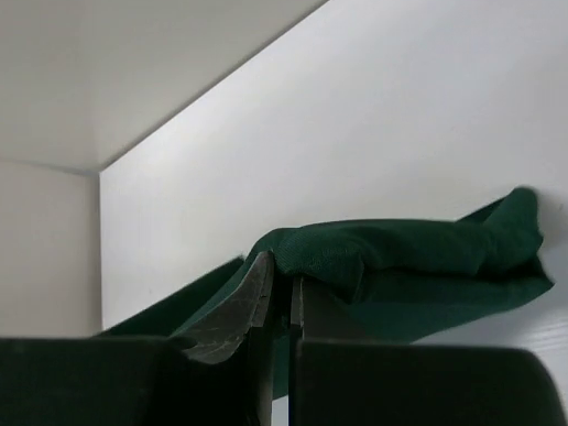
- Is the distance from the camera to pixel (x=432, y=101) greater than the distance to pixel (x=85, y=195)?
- nope
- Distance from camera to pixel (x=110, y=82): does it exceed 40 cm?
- yep
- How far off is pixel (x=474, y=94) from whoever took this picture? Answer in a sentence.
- The camera depth at pixel (x=474, y=94) is 41.0 cm.
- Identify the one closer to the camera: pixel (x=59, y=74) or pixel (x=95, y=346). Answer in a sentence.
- Between pixel (x=59, y=74) and pixel (x=95, y=346), the one that comes first in depth is pixel (x=95, y=346).
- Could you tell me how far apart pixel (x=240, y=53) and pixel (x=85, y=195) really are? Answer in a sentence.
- The actual distance between pixel (x=240, y=53) and pixel (x=85, y=195) is close to 47.0 cm.
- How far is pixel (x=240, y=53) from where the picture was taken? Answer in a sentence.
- Measured from the camera, pixel (x=240, y=53) is 63.7 cm away.
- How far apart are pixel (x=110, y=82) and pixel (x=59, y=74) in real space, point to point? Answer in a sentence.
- The 3D distance between pixel (x=110, y=82) and pixel (x=59, y=74) comes to 6.6 cm.
